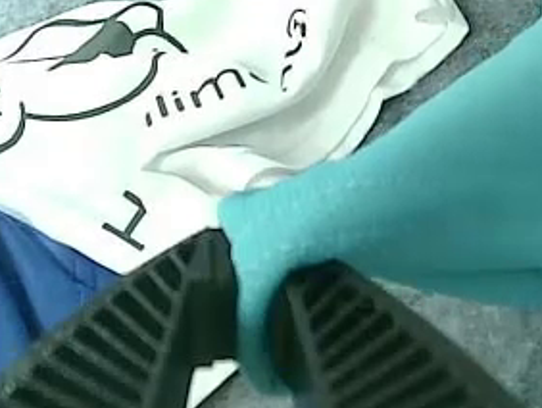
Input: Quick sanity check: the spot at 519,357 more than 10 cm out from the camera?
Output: yes
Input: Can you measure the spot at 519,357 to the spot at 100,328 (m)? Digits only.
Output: 0.19
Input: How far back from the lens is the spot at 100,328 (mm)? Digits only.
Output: 108
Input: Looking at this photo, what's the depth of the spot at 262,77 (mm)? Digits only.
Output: 315
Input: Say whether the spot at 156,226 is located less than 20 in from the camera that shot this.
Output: yes
